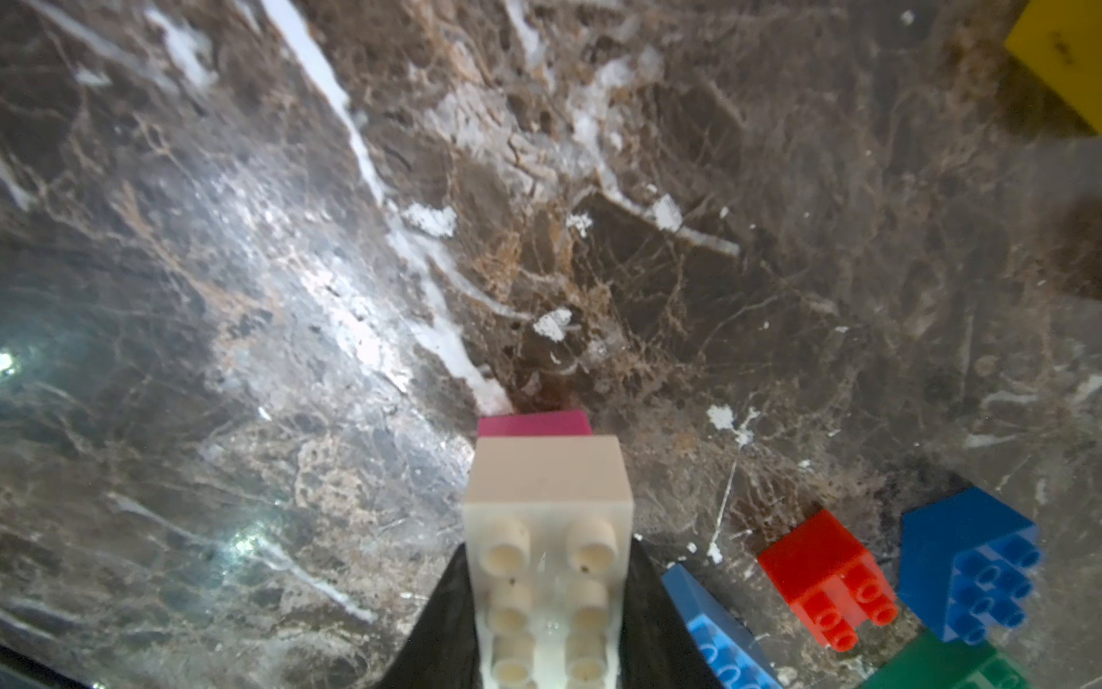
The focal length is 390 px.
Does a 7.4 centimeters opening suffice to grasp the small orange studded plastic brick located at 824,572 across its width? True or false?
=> True
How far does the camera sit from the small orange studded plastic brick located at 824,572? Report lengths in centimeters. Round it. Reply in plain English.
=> Approximately 13 centimeters.
